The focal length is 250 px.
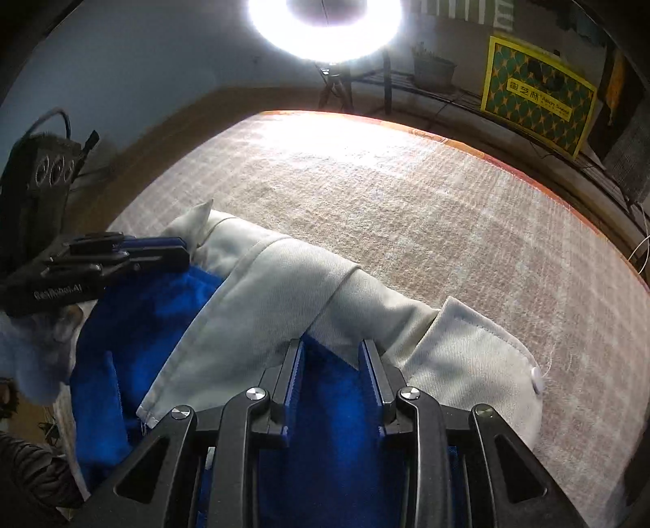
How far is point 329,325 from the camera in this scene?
0.119 m

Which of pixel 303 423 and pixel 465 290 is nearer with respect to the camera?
pixel 303 423

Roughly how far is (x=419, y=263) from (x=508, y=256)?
2.82 inches

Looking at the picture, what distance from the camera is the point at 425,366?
10.5 centimetres

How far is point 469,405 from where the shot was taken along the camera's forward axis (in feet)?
0.300

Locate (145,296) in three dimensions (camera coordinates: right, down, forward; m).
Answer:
(-0.134, 0.011, 0.152)

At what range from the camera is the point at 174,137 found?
3.863ft

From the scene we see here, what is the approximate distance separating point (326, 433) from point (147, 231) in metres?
0.268

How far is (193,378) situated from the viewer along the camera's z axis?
0.366 feet

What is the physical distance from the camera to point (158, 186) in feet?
0.914

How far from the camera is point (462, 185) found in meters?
0.181

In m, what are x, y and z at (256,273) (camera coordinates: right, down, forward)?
(-0.035, -0.004, 0.125)

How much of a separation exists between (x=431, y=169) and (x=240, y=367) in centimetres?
21.4

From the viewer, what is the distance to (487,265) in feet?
0.456

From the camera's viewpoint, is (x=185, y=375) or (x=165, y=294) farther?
(x=165, y=294)

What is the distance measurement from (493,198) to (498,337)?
13.1 centimetres

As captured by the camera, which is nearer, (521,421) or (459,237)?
(521,421)

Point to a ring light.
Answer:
(325, 24)
